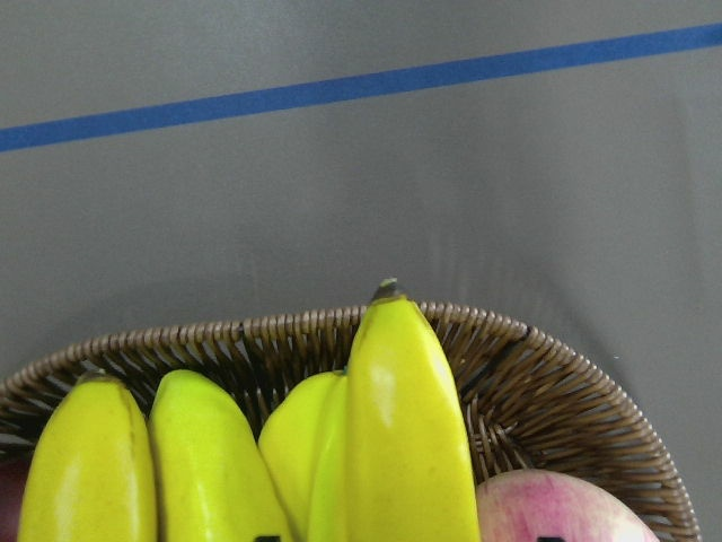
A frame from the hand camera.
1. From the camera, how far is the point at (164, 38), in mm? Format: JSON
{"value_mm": 235}
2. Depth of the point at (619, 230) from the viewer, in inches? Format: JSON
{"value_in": 9.5}
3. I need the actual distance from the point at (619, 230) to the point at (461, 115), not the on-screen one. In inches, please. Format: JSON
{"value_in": 3.6}
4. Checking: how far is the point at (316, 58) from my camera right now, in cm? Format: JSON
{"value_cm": 23.6}
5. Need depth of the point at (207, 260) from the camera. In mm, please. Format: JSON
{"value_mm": 238}
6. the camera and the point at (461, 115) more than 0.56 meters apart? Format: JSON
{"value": false}
